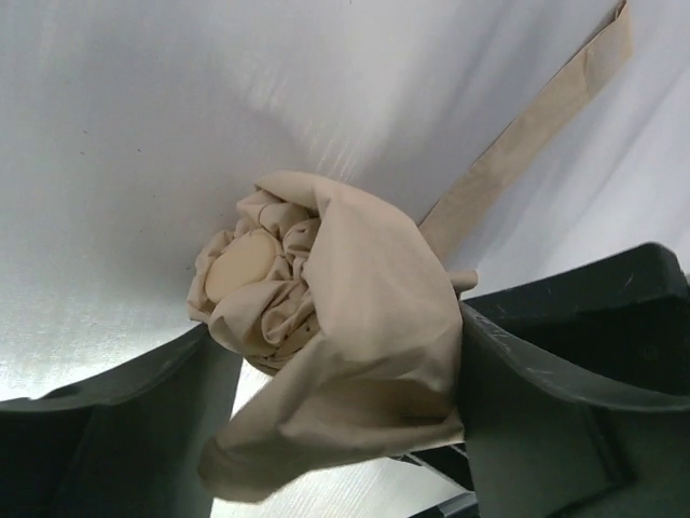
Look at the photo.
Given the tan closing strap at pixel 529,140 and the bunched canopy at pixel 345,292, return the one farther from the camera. the tan closing strap
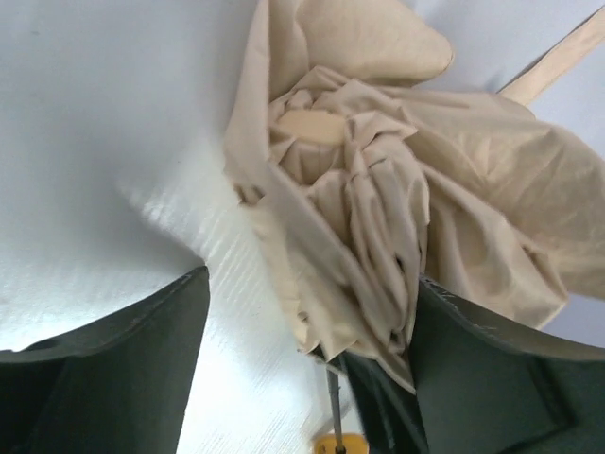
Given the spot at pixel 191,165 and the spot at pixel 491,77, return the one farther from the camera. the spot at pixel 491,77
